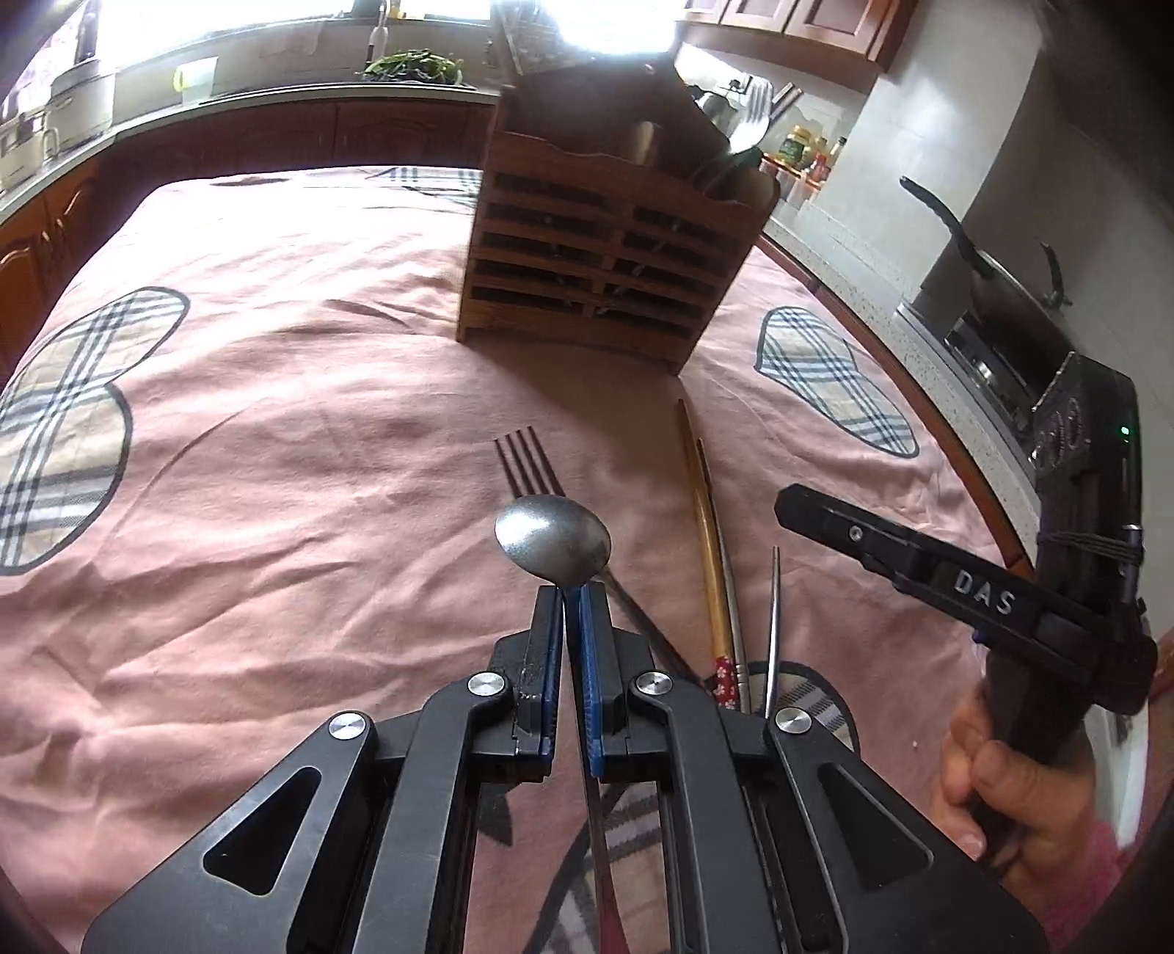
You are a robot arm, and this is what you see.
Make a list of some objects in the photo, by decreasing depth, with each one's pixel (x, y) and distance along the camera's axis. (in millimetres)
1. seasoning bottle: [792, 150]; 940 mm
2. seasoning bottle: [819, 170]; 839 mm
3. wooden utensil holder: [612, 252]; 206 mm
4. metal fork: [745, 140]; 196 mm
5. metal fork: [527, 469]; 190 mm
6. wooden chopstick: [726, 693]; 147 mm

